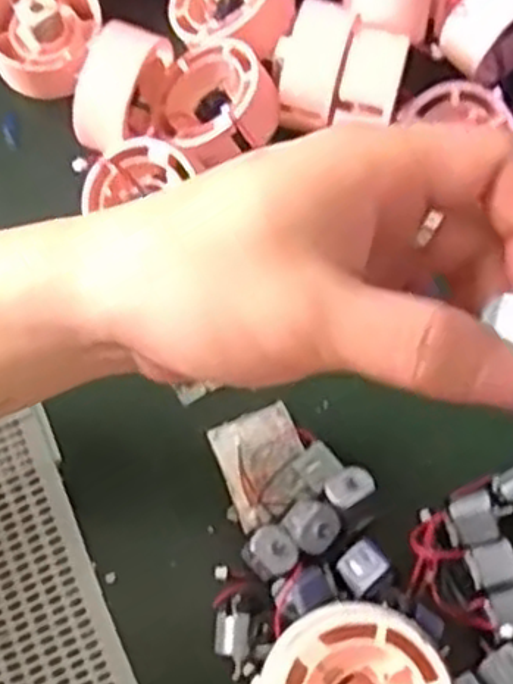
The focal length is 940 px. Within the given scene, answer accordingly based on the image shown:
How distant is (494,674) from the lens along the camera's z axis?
351mm

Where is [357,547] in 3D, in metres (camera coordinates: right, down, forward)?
(0.040, 0.082, 0.369)

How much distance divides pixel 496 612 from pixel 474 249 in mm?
164

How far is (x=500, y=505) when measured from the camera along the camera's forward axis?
1.216 ft

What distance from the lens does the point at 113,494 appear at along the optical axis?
0.514 metres

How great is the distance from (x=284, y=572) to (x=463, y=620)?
72 mm

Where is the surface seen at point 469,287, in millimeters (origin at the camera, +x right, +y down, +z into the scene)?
(61, -15, 273)

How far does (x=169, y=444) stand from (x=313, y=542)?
0.173 metres

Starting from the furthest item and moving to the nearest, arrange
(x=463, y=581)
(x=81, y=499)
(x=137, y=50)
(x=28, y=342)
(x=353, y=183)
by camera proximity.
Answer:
(x=81, y=499), (x=137, y=50), (x=463, y=581), (x=28, y=342), (x=353, y=183)

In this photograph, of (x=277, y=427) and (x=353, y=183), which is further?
(x=277, y=427)

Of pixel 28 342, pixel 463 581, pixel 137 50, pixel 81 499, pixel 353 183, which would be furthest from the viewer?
pixel 81 499

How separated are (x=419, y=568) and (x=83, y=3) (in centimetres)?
31.5

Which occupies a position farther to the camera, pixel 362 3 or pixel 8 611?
pixel 362 3

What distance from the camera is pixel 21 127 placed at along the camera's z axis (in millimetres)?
459

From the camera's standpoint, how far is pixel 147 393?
1.699 feet

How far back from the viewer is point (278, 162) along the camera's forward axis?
249 millimetres

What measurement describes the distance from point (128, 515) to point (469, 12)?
300mm

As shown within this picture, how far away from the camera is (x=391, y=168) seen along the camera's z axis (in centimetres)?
24.2

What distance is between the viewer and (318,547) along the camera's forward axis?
36.3 centimetres

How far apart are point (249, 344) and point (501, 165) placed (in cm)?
8.2

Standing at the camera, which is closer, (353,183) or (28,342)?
(353,183)

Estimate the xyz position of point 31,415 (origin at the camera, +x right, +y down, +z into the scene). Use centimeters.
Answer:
(-9.7, 3.2, 39.8)

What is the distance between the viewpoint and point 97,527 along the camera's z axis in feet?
1.657
